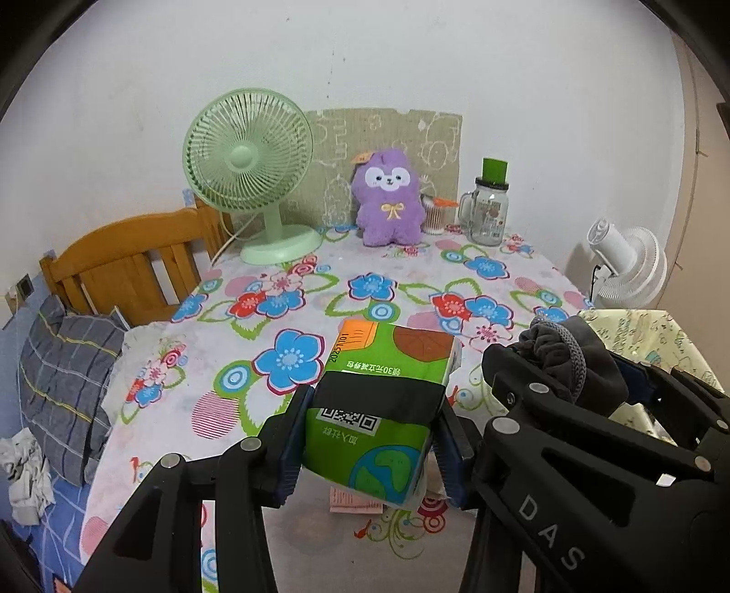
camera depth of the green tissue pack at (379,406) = 3.7 inches
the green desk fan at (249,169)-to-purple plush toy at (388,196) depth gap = 5.9 inches
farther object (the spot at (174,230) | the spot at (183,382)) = the spot at (174,230)
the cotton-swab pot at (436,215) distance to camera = 22.1 inches
